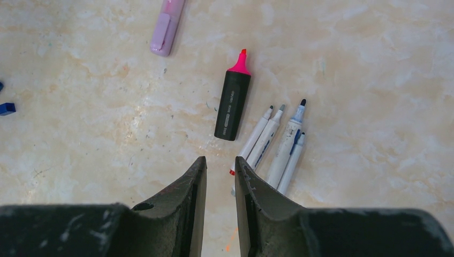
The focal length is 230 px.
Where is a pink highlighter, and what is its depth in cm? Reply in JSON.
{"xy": [163, 37], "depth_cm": 26.2}
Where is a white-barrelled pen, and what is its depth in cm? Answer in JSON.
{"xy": [289, 171], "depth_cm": 24.1}
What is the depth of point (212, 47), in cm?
26.8
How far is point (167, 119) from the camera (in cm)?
28.0
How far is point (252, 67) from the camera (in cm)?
25.8
